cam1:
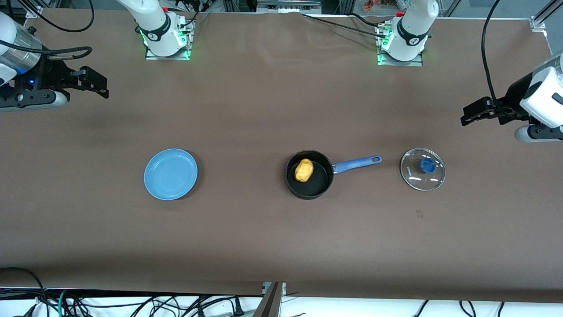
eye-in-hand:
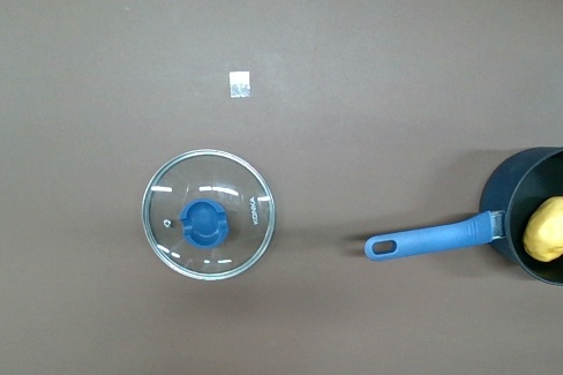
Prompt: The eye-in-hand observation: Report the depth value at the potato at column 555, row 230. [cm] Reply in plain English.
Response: The depth is 54.7 cm.

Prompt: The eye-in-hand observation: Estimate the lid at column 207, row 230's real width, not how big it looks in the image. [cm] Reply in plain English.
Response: roughly 17.1 cm

